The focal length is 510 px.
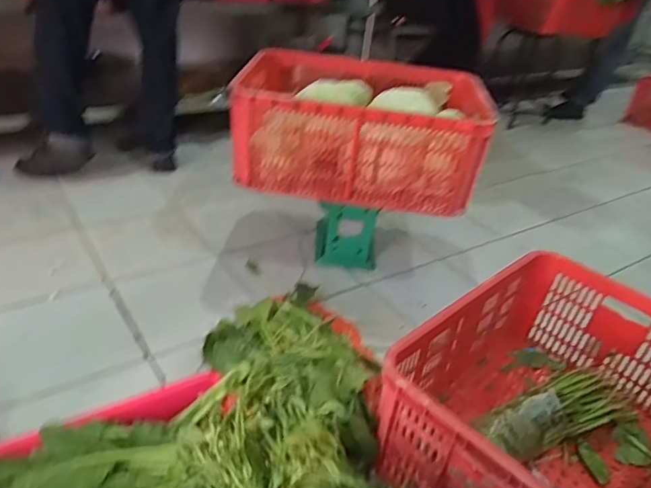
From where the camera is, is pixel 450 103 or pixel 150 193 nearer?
pixel 450 103

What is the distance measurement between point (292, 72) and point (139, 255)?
712mm

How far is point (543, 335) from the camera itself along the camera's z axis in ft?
4.144

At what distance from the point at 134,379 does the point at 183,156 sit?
1.220 metres

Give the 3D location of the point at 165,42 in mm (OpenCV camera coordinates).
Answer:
(-564, -713, 1788)

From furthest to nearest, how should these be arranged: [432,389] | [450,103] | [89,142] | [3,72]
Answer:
[3,72] > [89,142] > [450,103] > [432,389]

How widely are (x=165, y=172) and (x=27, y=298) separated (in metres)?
0.814

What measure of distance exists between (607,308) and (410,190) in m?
0.503

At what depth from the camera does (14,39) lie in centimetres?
195.2

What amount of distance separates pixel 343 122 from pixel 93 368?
2.479 feet

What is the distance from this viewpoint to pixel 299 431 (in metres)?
0.435

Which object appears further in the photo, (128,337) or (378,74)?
(378,74)

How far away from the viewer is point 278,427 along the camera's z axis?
449 mm

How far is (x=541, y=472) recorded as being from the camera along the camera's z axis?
3.145 feet

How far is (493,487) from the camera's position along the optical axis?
28.84 inches

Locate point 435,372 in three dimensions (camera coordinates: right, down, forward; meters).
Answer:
(0.238, 0.279, 1.115)

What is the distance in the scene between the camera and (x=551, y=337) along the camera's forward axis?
1.248 metres

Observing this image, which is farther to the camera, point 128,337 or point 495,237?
point 495,237

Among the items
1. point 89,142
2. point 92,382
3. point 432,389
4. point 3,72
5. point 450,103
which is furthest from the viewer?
point 3,72

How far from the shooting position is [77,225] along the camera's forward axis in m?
1.518

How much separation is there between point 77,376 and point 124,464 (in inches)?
12.19

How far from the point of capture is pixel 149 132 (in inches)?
75.46

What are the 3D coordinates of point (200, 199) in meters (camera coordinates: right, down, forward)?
(-0.431, -0.151, 1.736)
